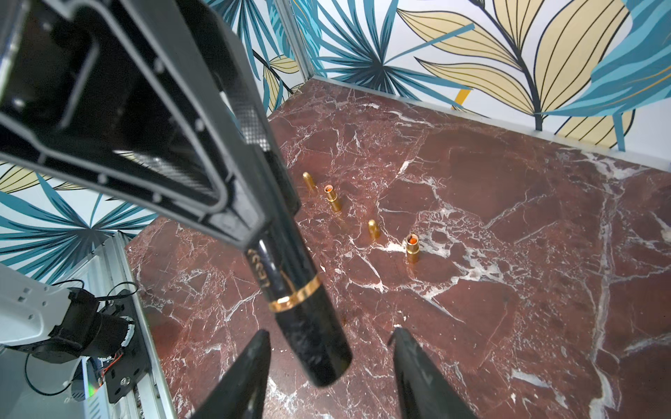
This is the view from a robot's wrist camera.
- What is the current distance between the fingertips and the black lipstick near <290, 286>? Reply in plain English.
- Distance from the fingertips to the black lipstick near <290, 286>: 36 mm.
